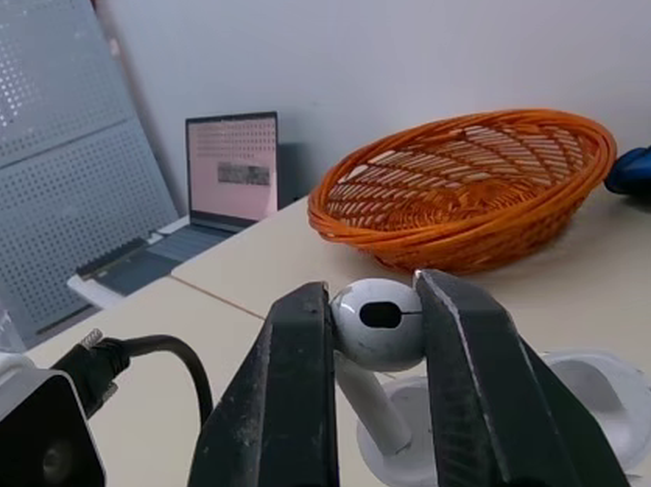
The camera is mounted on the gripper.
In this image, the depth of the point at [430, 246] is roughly 49 cm.
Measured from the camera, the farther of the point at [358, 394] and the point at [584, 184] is the point at [584, 184].
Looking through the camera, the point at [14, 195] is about 122 cm away.
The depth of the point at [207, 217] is 102 cm.
